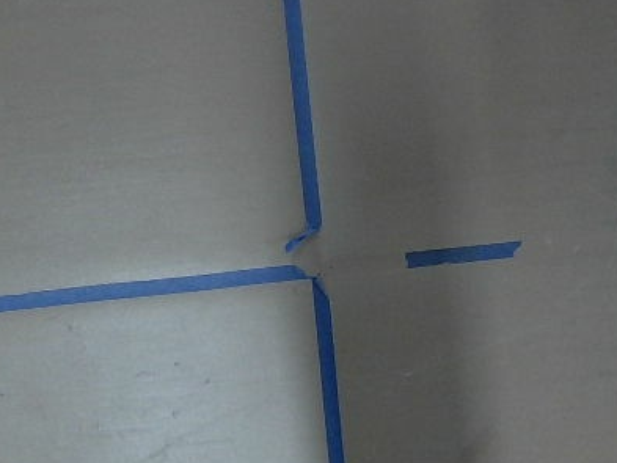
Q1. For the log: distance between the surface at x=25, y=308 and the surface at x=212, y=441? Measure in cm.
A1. 14.7 centimetres

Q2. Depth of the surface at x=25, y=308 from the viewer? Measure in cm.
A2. 46.2 centimetres

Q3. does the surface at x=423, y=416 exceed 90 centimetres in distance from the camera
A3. No

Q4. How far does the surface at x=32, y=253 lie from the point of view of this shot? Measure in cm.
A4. 45.9 centimetres

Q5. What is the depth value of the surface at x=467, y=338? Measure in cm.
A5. 47.1 centimetres

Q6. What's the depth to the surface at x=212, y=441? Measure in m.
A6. 0.473 metres

